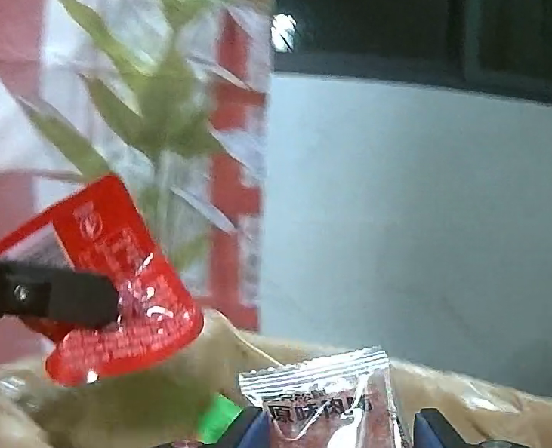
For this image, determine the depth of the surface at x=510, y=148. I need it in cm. 123.6 centimetres
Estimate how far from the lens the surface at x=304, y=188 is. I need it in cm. 115.8 centimetres
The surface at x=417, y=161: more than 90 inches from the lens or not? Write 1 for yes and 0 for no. 0
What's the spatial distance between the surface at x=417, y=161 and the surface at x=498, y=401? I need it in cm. 97.6 centimetres
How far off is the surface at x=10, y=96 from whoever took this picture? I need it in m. 0.573 metres
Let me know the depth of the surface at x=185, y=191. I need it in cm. 78.1 centimetres
